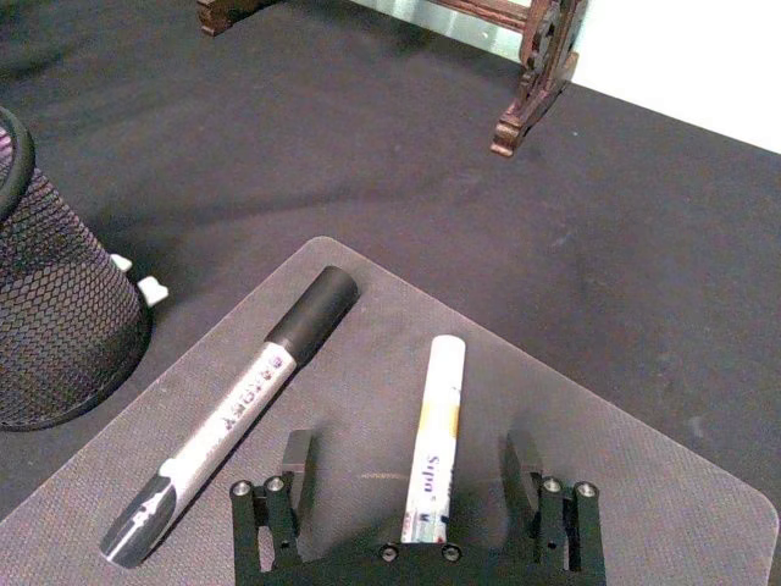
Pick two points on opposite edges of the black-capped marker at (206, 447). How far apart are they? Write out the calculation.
True span ≈ 13.6 cm
Edge pixels: (112, 562), (348, 274)
Span in the image = sqrt((348 - 112)^2 + (562 - 274)^2) = 372 px
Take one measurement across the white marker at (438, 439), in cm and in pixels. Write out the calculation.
True span ≈ 1.5 cm
Edge pixels: (416, 437), (456, 442)
Span in the image = sqrt((456 - 416)^2 + (442 - 437)^2) = 40 px
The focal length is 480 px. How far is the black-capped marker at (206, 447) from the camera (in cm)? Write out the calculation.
Distance = focal length * true span / span in the image = 480 * 13.6 / 372 = 17.5 cm
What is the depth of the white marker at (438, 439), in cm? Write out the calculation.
Distance = focal length * true span / span in the image = 480 * 1.5 / 40 = 18.0 cm
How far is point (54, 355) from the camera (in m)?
0.171
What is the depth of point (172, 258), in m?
0.245
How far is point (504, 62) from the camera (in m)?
0.349
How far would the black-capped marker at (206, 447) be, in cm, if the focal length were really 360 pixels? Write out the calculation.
Distance = focal length * true span / span in the image = 360 * 13.6 / 372 = 13.2 cm
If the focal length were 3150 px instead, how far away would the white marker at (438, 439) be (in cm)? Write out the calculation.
Distance = focal length * true span / span in the image = 3150 * 1.5 / 40 = 118.1 cm
